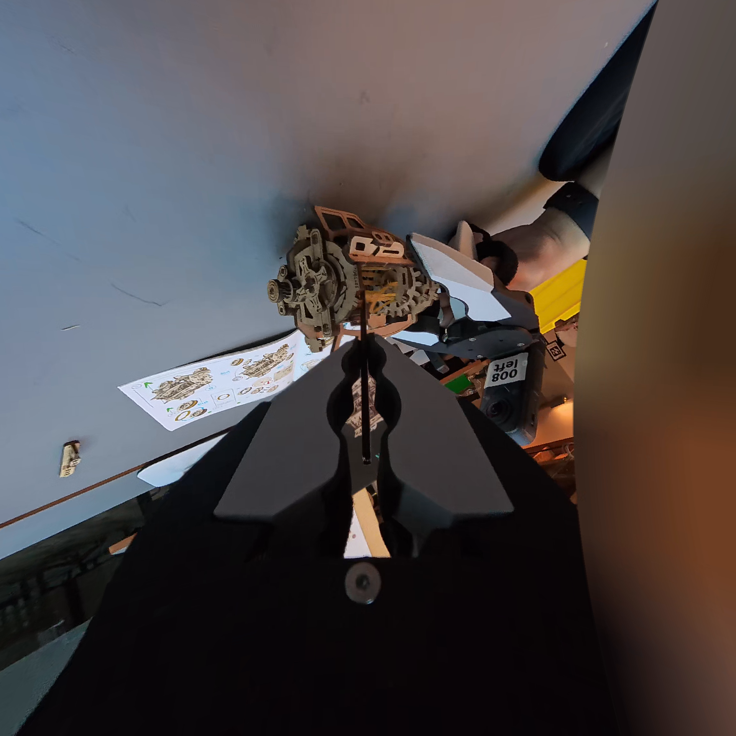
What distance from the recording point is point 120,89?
0.097m

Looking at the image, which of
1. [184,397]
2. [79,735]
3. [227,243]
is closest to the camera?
[79,735]

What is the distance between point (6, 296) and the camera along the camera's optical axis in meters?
0.133

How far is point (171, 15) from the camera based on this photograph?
0.090 meters

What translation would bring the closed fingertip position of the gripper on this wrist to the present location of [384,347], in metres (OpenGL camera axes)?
(0.008, -0.005, 0.031)

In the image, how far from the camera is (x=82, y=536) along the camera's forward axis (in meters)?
3.741

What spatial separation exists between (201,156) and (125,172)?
0.092ft

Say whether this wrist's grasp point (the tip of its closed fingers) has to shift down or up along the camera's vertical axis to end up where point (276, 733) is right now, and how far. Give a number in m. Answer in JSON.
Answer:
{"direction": "down", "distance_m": 0.057}

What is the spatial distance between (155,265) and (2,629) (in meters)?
5.938

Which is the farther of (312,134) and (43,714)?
(312,134)

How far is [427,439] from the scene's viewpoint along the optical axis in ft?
0.269

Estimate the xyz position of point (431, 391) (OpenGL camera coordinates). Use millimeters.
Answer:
(20, -8, -100)

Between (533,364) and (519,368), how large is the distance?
0.011 metres

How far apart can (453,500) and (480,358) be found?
0.832ft

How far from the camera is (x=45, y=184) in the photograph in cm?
10.8

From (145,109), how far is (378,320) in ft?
0.451

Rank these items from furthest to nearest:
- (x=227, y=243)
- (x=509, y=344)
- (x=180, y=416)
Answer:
(x=180, y=416) > (x=509, y=344) > (x=227, y=243)

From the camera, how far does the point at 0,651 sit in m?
3.203

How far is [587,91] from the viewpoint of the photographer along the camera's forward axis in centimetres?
21.3

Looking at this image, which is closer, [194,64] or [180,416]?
[194,64]

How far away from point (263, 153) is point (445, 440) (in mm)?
144

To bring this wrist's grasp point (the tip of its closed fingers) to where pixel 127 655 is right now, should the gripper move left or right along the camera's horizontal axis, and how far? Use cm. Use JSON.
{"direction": "left", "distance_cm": 3.2}

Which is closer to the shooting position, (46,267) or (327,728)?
(327,728)

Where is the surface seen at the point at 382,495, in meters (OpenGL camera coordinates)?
(0.004, -0.033, -0.079)

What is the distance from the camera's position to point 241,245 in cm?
17.5

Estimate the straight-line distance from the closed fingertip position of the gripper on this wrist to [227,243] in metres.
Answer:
0.095

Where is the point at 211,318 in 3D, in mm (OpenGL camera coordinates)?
(-111, 35, -219)
